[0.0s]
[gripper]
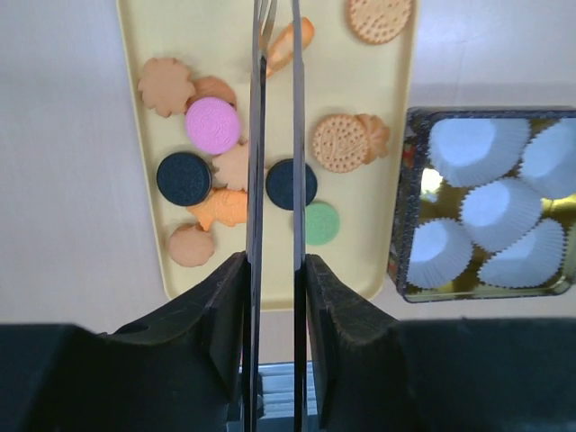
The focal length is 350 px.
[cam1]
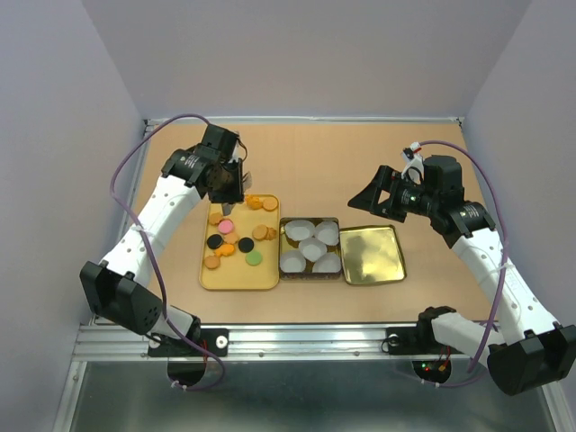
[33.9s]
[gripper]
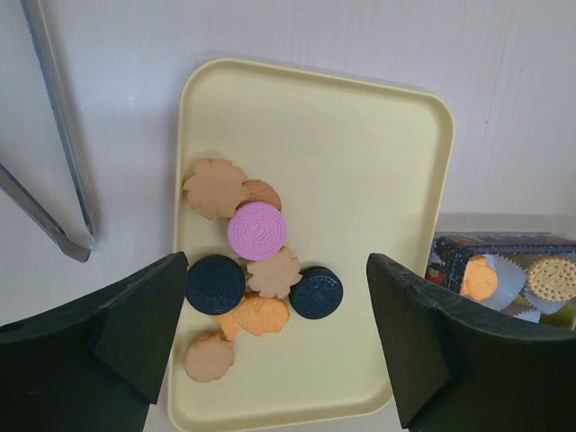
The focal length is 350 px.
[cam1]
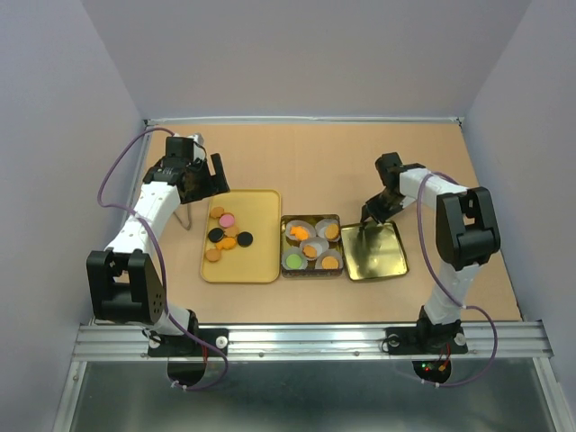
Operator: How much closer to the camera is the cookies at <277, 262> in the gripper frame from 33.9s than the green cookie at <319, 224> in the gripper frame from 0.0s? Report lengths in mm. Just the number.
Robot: 52
